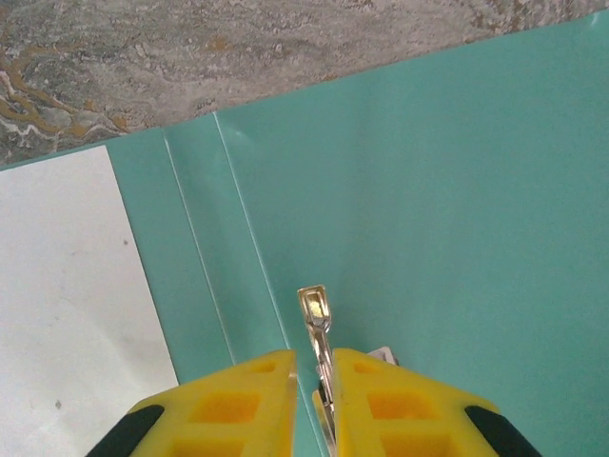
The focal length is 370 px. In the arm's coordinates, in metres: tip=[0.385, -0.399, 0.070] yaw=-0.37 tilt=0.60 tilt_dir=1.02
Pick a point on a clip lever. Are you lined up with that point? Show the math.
Clip lever: at (314, 309)
Spot straight below the gripper: (299, 342)
Offset right in the picture ≈ 0.005 m
Offset up in the picture ≈ 0.013 m
Picture right, in the arm's axes = (cos(yaw), sin(yaw)) = (cos(-0.37), sin(-0.37)) = (0.932, -0.362)
Picture up, in the arm's axes = (-sin(yaw), cos(yaw)) = (0.362, 0.932)
Move = offset right × picture right + offset up × picture up = 0.005 × (0.932, -0.362) + 0.013 × (0.362, 0.932) = (0.009, 0.010) m
New position = tip + move = (0.385, -0.399) + (0.009, 0.010) = (0.394, -0.389) m
Length of the move = √(0.009² + 0.010²) = 0.013 m
Lined up (within 0.02 m)? 0.013 < 0.02, so yes
